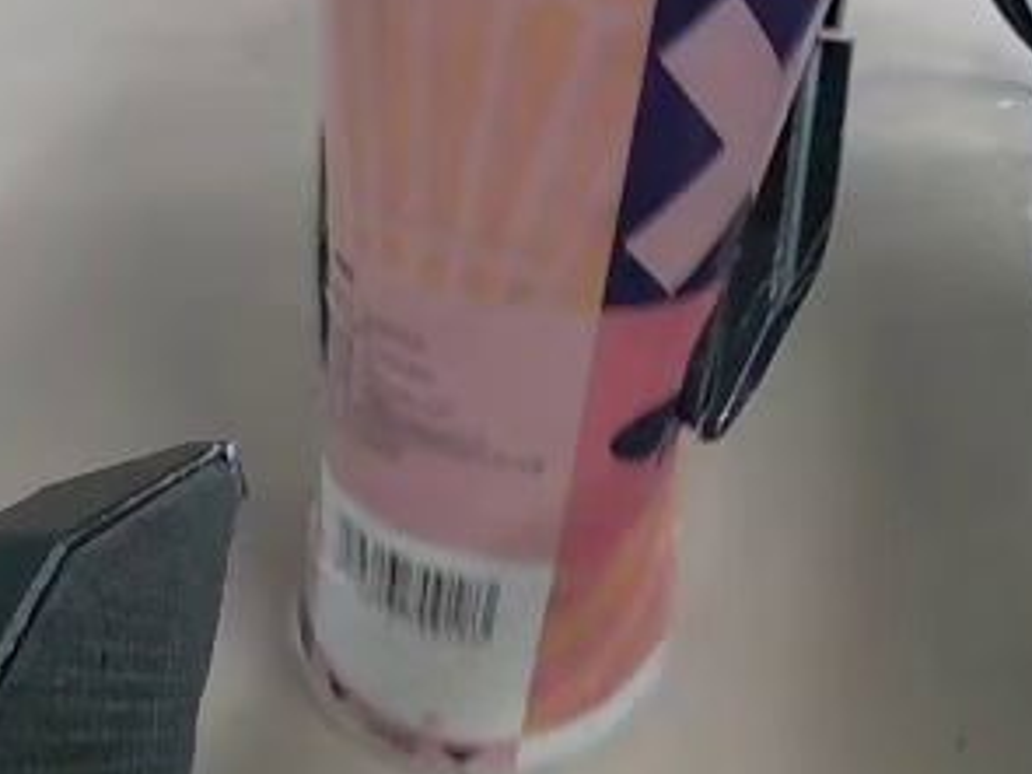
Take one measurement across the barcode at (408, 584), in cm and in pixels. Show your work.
Actual size ≈ 2.5 cm
Endpoints: (333, 553), (494, 621)
Size in the image = sqrt((494 - 333)^2 + (621 - 553)^2) = 175 px
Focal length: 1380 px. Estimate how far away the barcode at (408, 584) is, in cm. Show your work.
Distance = focal length * actual size / size in the image = 1380 * 2.5 / 175 = 19.7 cm
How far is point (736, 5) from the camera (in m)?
0.143
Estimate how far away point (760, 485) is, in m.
0.282
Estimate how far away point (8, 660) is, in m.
0.067
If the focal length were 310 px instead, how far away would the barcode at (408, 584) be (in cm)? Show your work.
Distance = focal length * actual size / size in the image = 310 * 2.5 / 175 = 4.4 cm
